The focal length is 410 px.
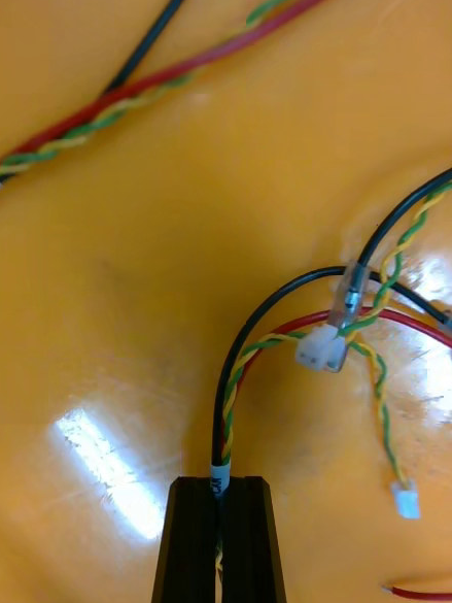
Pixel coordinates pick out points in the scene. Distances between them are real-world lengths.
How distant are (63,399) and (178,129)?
0.068 m

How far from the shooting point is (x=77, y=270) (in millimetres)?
86

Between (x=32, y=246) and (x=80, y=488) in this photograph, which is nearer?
(x=32, y=246)

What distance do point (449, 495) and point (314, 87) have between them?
4.23 inches

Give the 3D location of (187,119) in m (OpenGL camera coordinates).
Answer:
(-0.007, 0.034, -0.074)

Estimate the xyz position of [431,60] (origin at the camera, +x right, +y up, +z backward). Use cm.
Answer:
(3.6, 4.3, -7.0)

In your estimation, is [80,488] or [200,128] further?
[80,488]

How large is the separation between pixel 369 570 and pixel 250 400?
0.232 ft

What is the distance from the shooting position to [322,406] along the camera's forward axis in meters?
0.099

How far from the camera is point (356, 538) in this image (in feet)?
0.382

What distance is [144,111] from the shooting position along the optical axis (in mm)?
74

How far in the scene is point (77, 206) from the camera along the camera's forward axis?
0.265 feet

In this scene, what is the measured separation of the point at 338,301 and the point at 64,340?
0.202 feet

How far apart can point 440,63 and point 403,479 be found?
0.096 m

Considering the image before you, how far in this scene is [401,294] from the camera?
0.287 feet

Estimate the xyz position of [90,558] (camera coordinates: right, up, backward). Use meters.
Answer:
(-0.040, -0.076, -0.120)

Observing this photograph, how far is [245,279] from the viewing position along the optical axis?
0.087 meters

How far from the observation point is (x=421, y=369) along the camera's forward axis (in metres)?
0.095

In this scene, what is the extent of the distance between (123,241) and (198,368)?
0.110 ft

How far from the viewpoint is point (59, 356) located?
9.4 centimetres
